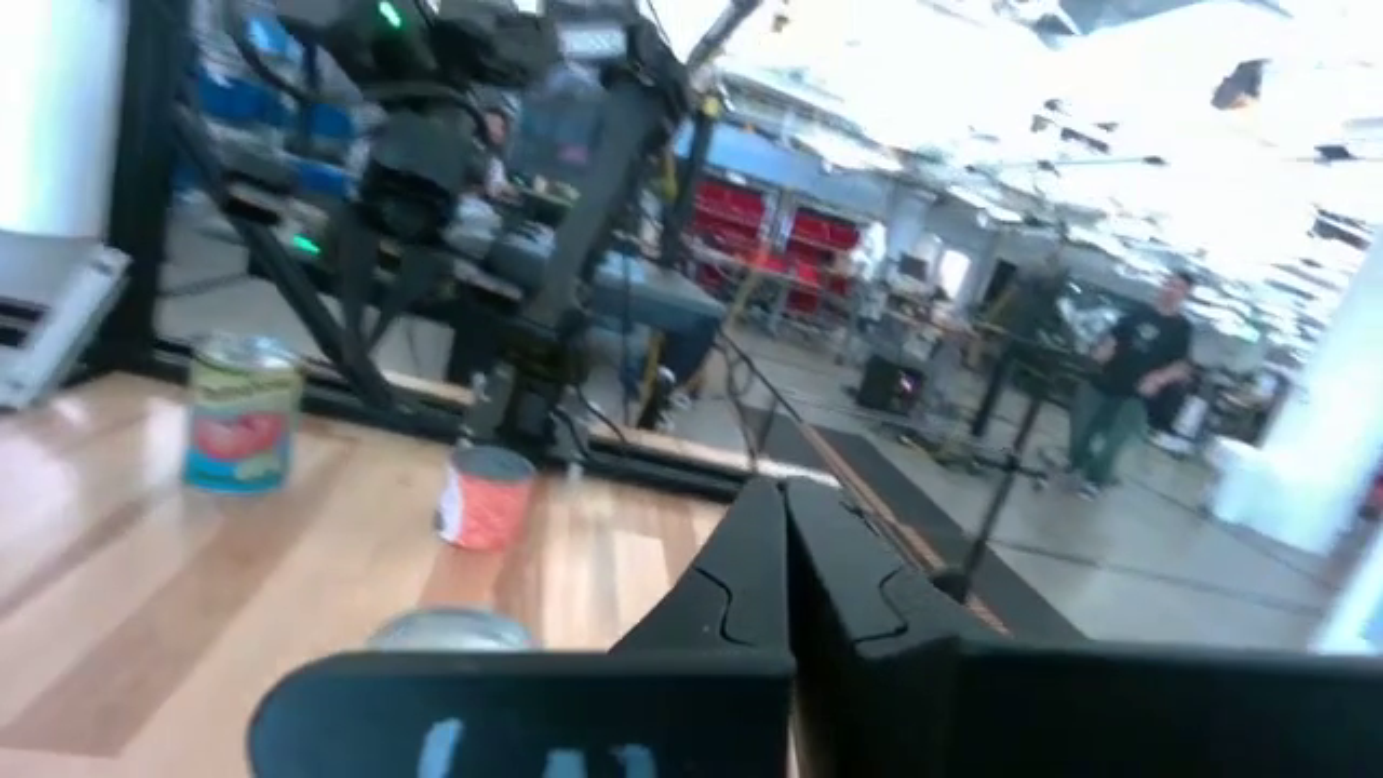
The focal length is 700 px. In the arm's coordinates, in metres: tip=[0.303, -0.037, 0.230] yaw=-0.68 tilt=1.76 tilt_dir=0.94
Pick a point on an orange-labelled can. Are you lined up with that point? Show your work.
Orange-labelled can: pixel (487, 489)
Spot straight below the gripper: below the picture
Error right in the picture: about -0.127 m
Error up in the picture: about 0.390 m
Picture right, in the arm's axes = (cos(yaw), sin(yaw)) = (cos(-0.68), sin(-0.68)) = (0.778, -0.629)
Picture up, in the arm's axes = (-sin(yaw), cos(yaw)) = (0.629, 0.778)
Move = error right * picture right + error up * picture up = -0.127 * (0.778, -0.629) + 0.390 * (0.629, 0.778) = (0.147, 0.383) m
New position = tip + move = (0.303, -0.037) + (0.147, 0.383) = (0.450, 0.346) m
Distance to move = sqrt(0.147^2 + 0.383^2) = 0.410 m
Lined up (within 0.02 m)? 0.410 >= 0.02, so no
